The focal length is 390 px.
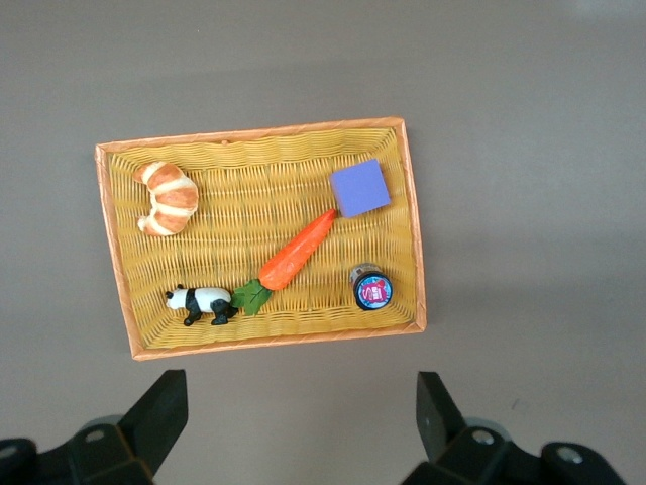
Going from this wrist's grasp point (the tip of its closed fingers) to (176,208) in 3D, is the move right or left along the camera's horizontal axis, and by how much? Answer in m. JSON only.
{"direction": "left", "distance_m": 0.186}

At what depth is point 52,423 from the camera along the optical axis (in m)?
0.58

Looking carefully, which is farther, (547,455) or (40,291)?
(40,291)

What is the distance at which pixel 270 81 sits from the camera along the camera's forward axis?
54.8cm

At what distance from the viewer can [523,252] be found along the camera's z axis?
1.918ft

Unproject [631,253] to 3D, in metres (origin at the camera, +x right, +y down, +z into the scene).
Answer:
(0.465, 0.010, 0.591)

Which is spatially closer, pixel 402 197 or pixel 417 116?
pixel 402 197

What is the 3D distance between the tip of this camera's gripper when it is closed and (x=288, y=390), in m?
0.45

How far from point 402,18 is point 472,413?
0.59m

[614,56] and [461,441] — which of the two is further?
[614,56]

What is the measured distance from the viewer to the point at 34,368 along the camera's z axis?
0.57 meters

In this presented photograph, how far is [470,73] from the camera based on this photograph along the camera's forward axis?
0.56 metres

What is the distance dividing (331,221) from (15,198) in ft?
1.47

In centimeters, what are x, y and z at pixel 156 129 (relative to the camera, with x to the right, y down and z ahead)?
(-23.8, -16.5, 54.8)

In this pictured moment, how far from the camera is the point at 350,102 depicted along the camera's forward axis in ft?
1.82

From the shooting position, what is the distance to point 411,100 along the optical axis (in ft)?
1.83

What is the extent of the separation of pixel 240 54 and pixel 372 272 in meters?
0.35

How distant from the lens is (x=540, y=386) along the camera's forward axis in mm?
604

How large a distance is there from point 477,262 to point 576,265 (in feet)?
0.51

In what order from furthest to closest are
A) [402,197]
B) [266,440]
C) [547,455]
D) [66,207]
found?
[266,440] → [66,207] → [402,197] → [547,455]

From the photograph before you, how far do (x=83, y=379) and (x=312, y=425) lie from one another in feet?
1.14

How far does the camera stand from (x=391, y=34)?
54.9 centimetres

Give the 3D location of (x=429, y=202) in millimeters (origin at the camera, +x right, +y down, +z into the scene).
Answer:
(151, -65, 572)

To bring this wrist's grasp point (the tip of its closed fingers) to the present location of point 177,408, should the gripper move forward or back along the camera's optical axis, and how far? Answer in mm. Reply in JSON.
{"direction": "back", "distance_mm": 22}

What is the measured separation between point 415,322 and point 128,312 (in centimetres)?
37.9

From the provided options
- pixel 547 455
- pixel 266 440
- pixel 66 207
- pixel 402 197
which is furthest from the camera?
pixel 266 440

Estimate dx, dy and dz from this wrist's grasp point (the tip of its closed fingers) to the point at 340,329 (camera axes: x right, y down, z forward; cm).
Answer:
(3.0, 5.0, 36.4)
